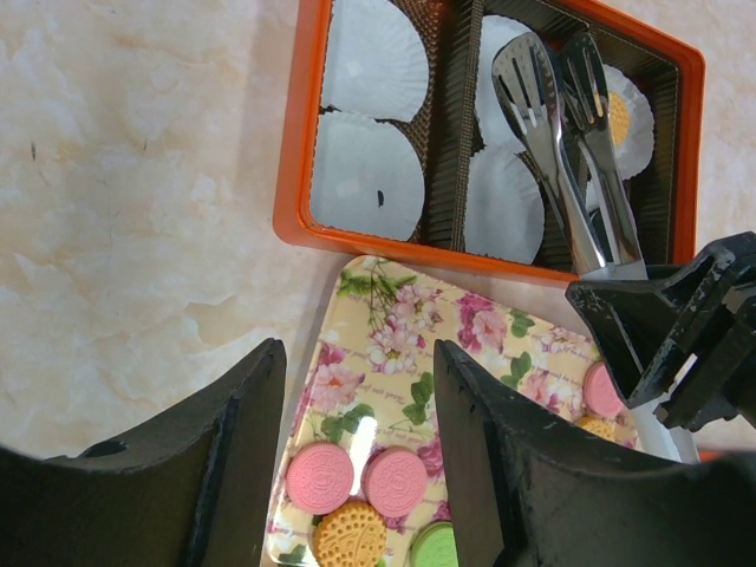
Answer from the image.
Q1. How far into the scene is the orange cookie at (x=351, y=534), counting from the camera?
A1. 323 mm

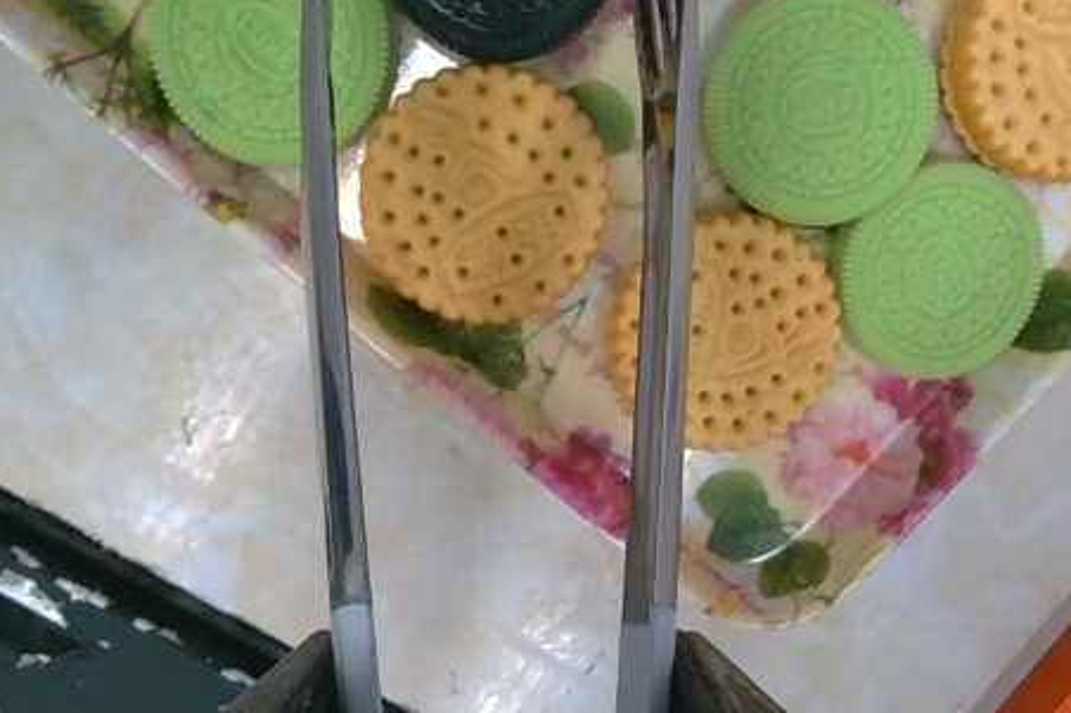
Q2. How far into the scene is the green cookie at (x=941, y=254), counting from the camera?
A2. 208 mm

